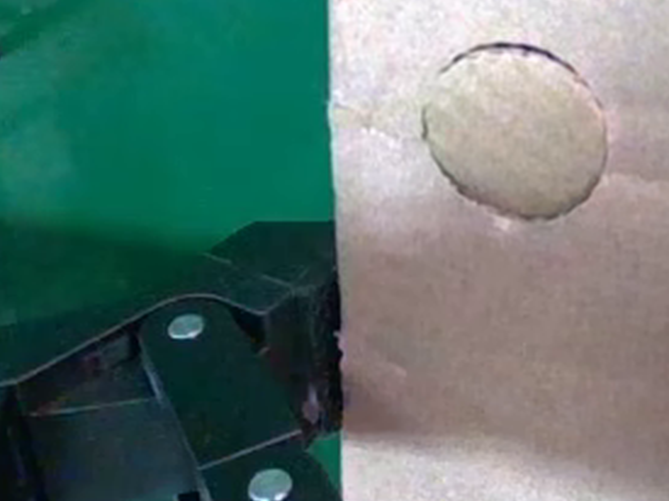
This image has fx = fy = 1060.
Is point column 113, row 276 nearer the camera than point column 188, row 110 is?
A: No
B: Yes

A

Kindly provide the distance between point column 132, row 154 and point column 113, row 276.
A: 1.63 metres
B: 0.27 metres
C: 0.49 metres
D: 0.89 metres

B

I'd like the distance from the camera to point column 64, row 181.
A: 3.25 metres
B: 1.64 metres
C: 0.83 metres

B

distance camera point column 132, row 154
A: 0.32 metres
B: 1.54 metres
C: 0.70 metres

B

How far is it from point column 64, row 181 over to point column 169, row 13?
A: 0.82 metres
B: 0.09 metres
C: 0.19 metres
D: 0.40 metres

D

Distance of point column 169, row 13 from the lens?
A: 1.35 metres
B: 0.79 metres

A

